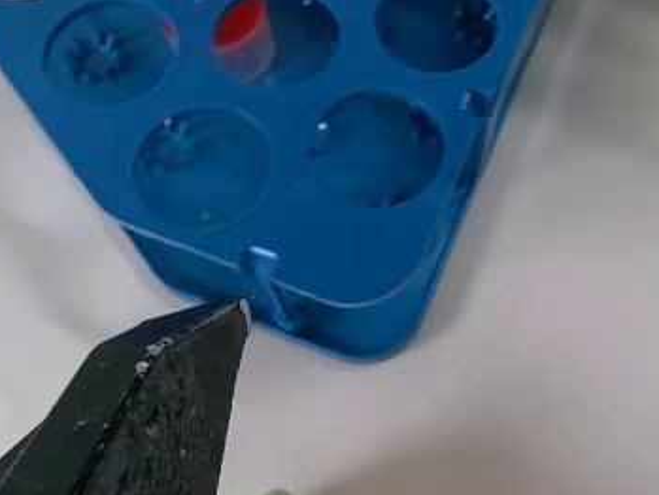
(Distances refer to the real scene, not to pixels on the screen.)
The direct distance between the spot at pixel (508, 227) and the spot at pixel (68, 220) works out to 4.6 inches.
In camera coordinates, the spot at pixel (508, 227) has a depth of 7.7 inches.
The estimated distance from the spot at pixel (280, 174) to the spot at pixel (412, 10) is 2.2 inches.
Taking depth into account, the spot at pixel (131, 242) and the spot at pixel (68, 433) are 5.5 inches apart.
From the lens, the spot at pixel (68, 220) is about 8.2 inches away.
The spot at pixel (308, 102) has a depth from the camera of 6.5 inches.
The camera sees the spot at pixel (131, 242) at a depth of 8.0 inches.
